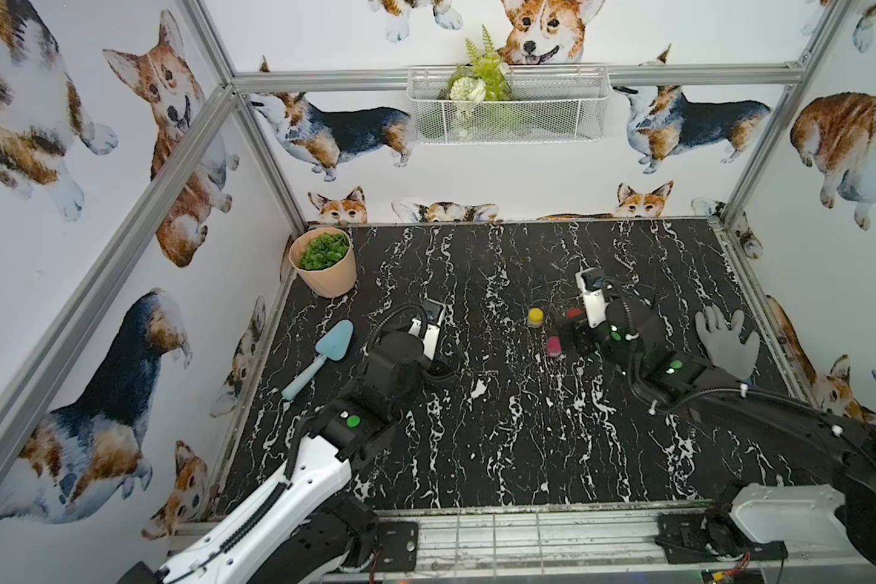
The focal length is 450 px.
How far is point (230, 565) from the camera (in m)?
0.425
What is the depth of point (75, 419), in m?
0.582
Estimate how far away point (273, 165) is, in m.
1.093
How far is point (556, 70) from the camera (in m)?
0.939
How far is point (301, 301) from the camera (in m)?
1.075
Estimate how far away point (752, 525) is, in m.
0.621
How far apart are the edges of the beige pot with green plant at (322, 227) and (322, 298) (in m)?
0.167
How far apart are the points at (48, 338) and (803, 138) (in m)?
1.338
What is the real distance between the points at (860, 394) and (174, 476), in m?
1.262
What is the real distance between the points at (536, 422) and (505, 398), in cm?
7.7
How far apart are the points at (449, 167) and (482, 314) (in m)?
0.392
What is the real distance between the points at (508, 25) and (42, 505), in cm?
100.8
